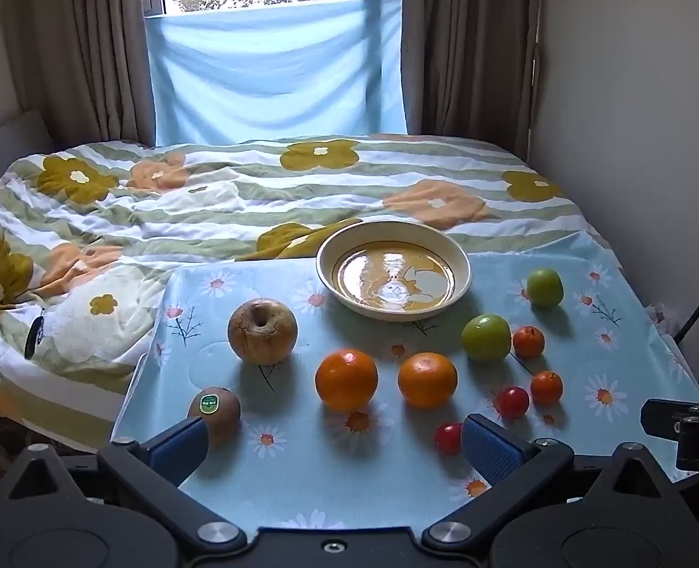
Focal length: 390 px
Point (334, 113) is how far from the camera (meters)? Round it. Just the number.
1.7

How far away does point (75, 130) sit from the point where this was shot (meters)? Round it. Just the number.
1.3

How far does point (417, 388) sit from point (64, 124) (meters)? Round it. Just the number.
1.8

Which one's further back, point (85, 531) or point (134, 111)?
point (134, 111)

